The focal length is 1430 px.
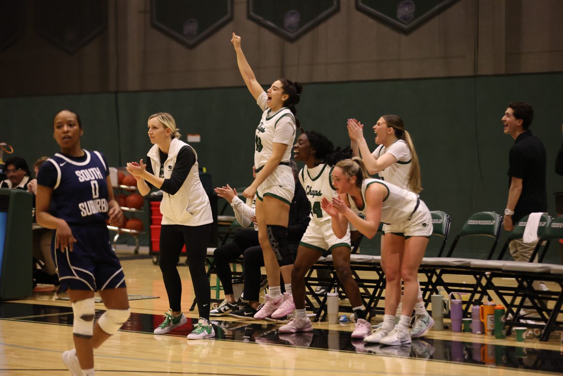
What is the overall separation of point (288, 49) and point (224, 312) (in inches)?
439

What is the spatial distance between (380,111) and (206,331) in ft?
39.3

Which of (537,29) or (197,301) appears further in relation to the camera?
(537,29)

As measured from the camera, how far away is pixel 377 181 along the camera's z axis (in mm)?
9844

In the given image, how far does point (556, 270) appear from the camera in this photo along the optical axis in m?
10.2

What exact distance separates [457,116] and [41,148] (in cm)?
977

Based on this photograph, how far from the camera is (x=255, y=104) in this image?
24.1 m

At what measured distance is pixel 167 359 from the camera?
30.6 ft

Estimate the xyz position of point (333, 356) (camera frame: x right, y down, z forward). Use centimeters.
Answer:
(35, 111, 948)

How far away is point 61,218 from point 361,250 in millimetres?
15225

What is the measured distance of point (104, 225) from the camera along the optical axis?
313 inches

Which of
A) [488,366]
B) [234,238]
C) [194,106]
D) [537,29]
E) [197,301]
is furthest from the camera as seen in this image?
[194,106]

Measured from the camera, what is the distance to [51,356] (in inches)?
378

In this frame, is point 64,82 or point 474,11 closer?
point 474,11

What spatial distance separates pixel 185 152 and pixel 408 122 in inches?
450

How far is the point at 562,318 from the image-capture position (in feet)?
40.7

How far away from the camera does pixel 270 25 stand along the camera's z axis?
938 inches

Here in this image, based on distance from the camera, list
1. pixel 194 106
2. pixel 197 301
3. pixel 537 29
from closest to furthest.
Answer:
pixel 197 301, pixel 537 29, pixel 194 106

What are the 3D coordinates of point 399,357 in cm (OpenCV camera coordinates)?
(77, 110, 930)

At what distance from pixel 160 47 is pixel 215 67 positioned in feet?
5.02

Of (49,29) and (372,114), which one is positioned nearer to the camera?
(372,114)

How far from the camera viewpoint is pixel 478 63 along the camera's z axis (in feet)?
67.9

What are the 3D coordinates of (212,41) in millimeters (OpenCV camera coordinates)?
(-1191, -2533, 24781)
